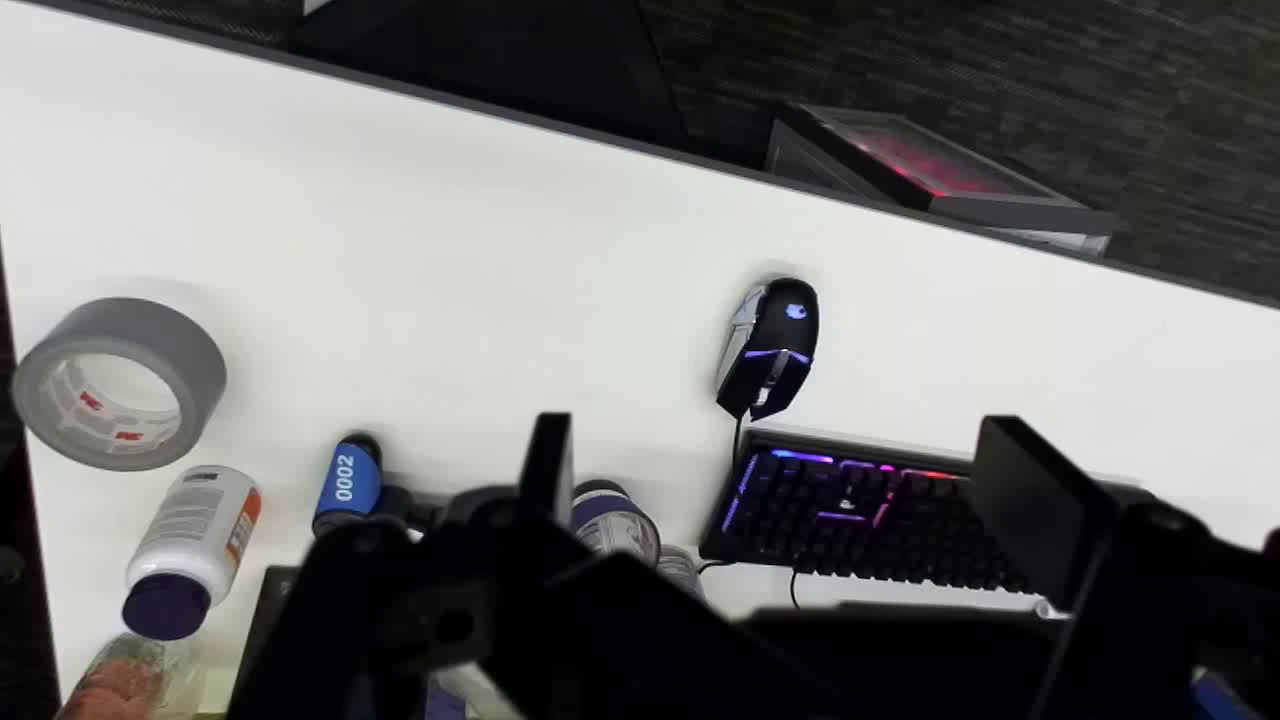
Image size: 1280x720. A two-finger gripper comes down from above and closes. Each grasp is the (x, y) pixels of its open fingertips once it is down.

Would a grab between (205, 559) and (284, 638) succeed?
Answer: No

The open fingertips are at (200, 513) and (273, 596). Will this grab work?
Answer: No

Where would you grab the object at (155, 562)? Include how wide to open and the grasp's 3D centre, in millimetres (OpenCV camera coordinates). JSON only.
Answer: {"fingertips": [[136, 536], [209, 619]], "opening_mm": 83, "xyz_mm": [-303, 143, 477]}

